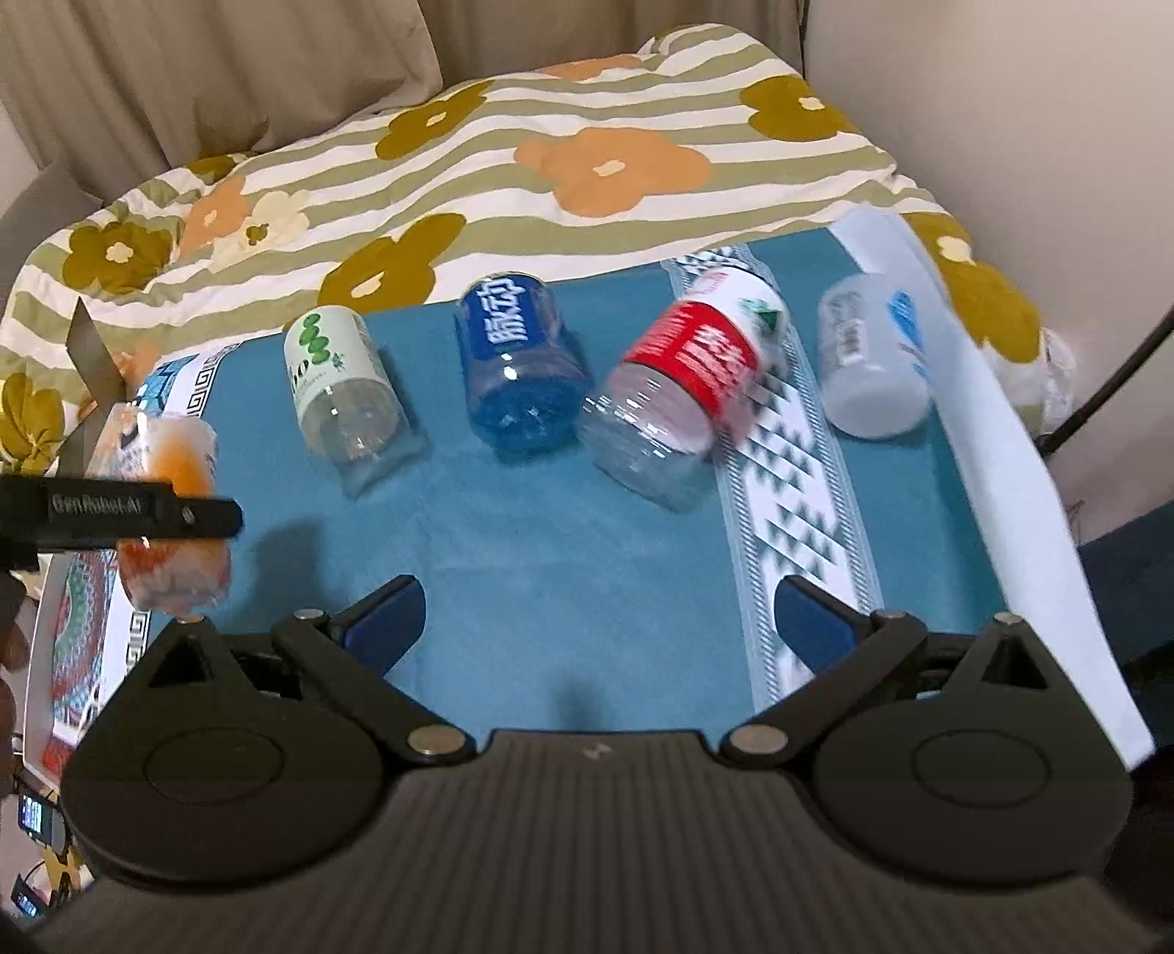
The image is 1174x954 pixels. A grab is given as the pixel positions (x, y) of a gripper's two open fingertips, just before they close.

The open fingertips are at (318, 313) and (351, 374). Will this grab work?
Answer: No

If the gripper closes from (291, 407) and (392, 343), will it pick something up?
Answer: Yes

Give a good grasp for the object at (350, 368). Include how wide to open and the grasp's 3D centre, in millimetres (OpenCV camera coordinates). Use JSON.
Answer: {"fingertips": [[290, 405], [401, 360]], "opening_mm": 82, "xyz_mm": [-157, -42, 315]}

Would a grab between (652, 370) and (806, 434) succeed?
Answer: No

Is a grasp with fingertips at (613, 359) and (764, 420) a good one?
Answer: Yes

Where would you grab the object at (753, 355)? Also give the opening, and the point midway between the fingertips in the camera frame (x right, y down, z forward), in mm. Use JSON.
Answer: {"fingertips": [[632, 336], [768, 415]], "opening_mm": 89, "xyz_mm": [54, -40, 282]}

